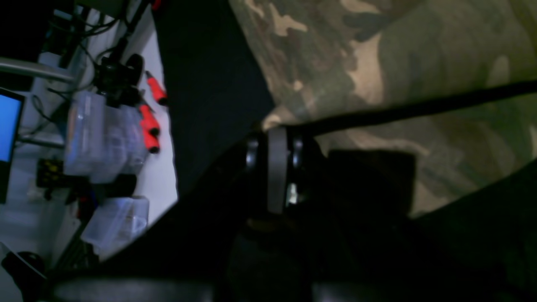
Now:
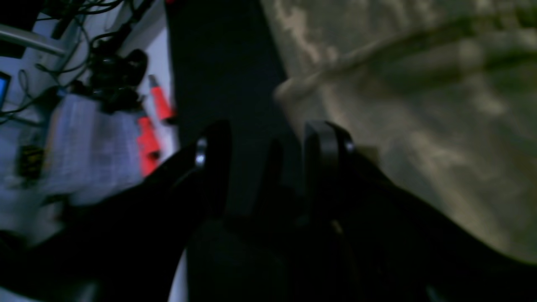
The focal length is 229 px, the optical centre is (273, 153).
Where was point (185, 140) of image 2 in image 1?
[177, 117]
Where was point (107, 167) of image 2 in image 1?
[118, 146]
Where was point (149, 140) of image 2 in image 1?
[150, 121]
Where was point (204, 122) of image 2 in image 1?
[191, 94]
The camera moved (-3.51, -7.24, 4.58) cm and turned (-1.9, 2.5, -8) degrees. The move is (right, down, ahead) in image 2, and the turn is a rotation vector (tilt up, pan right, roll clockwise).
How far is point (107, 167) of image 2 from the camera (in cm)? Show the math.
Same point in image 1: (118, 146)
Lens distortion: small
With the camera's turn undone = (118, 146) rotated by (1.9, -2.5, 8) degrees = (106, 115)
Parallax in y = 115 − 167 = -52 px
Pixels from centre = 115 − 153 = -38 px
Depth = (focal length × move down − pixels from centre × move ahead) ÷ parallax = (229 × (-7.24) − (-38) × 4.58) ÷ (-52) = (-1657.96 − (-174.04)) ÷ (-52) = -1483.92 ÷ (-52) = 28.5 cm
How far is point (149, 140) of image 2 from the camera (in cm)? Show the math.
Same point in image 1: (150, 121)
Lens distortion: small
With the camera's turn undone = (150, 121) rotated by (1.9, -2.5, 8) degrees = (142, 94)
Parallax in y = 94 − 140 = -46 px
Pixels from centre = 94 − 153 = -59 px
Depth = (focal length × move down − pixels from centre × move ahead) ÷ parallax = (229 × (-7.24) − (-59) × 4.58) ÷ (-46) = (-1657.96 − (-270.22)) ÷ (-46) = -1387.74 ÷ (-46) = 30.2 cm
